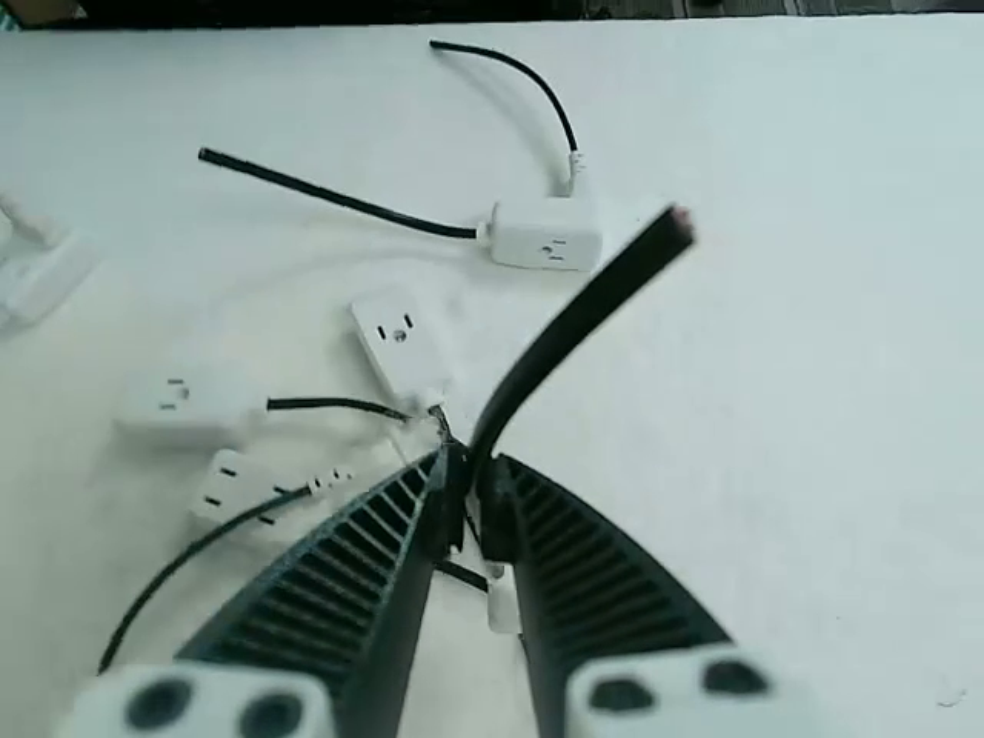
**What's your best estimate of how long the white plug near column 397, row 334 is?
1. 0.05 meters
2. 0.12 meters
3. 0.03 meters
4. 0.08 meters**
1

**So how far away from us is the white plug near column 397, row 334 in this picture?
1. 0.28 meters
2. 1.05 meters
3. 0.54 meters
4. 0.14 meters**
1

